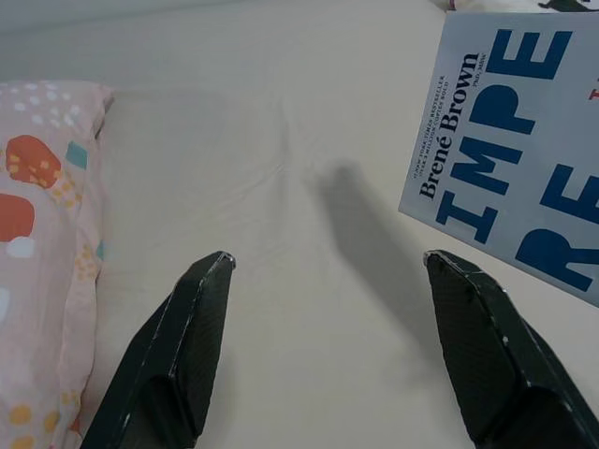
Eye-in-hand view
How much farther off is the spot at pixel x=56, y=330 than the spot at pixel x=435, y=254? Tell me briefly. 0.230m more distance.
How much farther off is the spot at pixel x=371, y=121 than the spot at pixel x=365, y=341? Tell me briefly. 0.190m more distance.
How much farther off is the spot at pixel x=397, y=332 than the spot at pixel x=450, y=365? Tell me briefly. 0.274m more distance.
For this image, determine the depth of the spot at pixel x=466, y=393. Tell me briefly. Depth: 0.082m.
